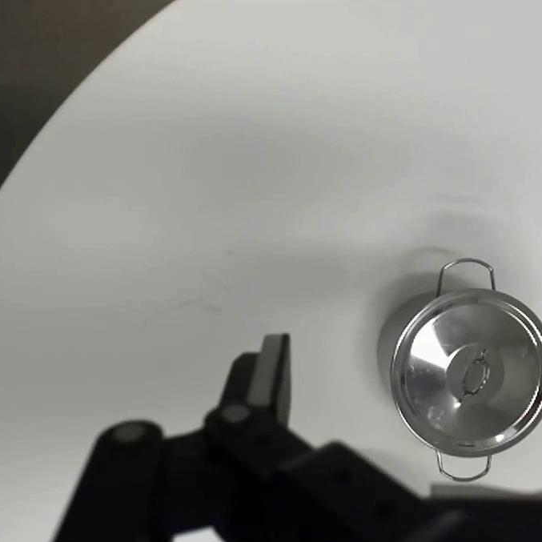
distance from camera to the lid: 348 mm.
the lid width across: 100 mm.
